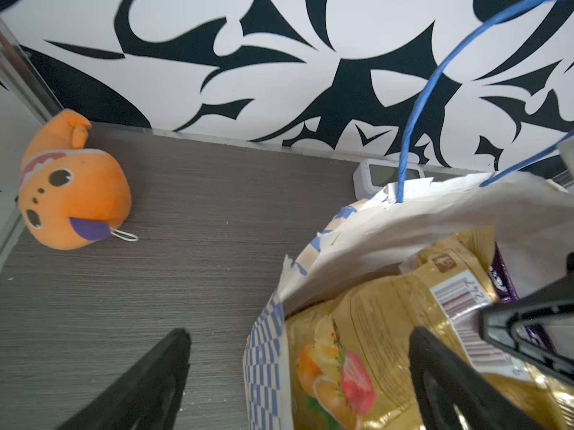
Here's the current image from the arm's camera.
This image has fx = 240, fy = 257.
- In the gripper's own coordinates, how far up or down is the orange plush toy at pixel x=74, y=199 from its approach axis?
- 3.0 centimetres down
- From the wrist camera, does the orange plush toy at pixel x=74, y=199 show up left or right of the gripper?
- left
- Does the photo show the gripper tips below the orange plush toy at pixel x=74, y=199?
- yes
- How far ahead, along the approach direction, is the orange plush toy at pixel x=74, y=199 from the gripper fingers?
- 19.0 centimetres
